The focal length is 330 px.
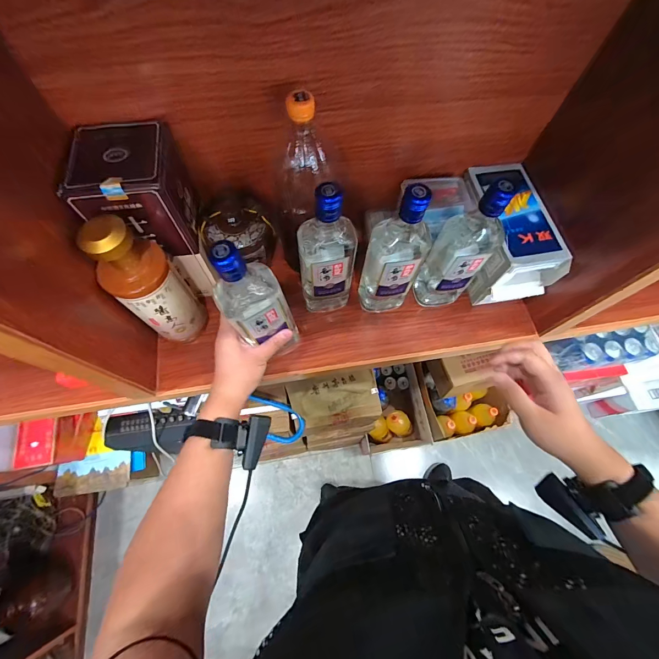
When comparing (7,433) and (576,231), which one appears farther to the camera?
(7,433)

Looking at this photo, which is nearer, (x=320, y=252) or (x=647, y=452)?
(x=320, y=252)

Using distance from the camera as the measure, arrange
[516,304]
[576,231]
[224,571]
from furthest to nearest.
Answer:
[224,571] > [516,304] > [576,231]

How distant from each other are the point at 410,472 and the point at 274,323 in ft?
3.877

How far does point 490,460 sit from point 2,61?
62.76 inches

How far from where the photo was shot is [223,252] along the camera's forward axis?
30.2 cm

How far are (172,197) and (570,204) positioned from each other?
1.766ft

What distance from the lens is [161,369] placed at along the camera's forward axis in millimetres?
494

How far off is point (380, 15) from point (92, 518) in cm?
176.3

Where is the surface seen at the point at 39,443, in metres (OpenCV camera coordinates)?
(-0.887, 0.349, 0.994)

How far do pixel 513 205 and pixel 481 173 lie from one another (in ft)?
0.234

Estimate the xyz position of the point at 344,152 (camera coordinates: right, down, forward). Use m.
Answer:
(0.021, -0.255, 0.467)

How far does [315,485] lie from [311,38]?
1.378 meters

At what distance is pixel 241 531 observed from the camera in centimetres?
124.2

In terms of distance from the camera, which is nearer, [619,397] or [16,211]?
[16,211]

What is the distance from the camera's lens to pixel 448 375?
42.45 inches

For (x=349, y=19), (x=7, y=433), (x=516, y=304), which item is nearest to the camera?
(x=349, y=19)

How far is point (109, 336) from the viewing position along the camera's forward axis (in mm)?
392

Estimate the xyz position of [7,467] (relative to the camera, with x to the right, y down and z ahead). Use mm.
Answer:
(-1024, 440, 1034)

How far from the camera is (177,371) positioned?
0.512m

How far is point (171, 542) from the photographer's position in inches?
12.54

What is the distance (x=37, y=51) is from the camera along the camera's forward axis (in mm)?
303

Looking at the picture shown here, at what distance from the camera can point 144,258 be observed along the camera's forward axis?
37.6cm
